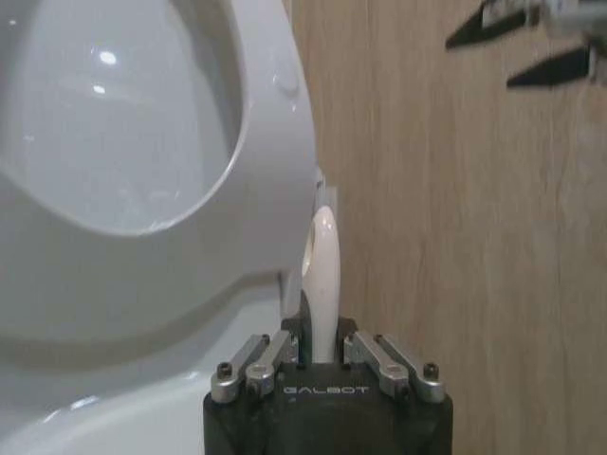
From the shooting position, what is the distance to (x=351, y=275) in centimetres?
66.1

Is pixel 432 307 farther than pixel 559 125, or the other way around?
pixel 432 307

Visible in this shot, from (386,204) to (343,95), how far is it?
0.212 metres

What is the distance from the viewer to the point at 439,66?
0.517m

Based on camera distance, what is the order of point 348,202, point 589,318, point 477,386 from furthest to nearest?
point 348,202, point 477,386, point 589,318

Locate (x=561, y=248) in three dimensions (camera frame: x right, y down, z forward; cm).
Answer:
(33.6, 1.5, 39.9)

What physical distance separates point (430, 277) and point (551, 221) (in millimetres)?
182

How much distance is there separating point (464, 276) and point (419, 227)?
0.095 meters

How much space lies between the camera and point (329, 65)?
703 mm

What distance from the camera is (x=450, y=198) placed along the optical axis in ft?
1.657

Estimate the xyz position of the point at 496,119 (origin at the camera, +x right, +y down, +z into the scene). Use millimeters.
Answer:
(285, -127, 454)

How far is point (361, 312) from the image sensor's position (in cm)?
64.2

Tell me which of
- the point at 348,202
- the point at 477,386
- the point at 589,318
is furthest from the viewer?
the point at 348,202

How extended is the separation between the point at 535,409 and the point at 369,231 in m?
0.333

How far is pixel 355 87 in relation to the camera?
649 mm

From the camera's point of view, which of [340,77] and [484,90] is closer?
[484,90]

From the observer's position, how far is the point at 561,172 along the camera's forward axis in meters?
0.399

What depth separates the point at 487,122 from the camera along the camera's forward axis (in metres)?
0.463

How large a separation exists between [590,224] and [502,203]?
0.325 feet

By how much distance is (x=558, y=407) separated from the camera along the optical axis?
15.93 inches

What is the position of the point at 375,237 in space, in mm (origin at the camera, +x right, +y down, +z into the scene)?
(139, 6, 614)

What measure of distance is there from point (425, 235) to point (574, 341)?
22.4 cm

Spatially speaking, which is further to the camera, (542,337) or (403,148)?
(403,148)
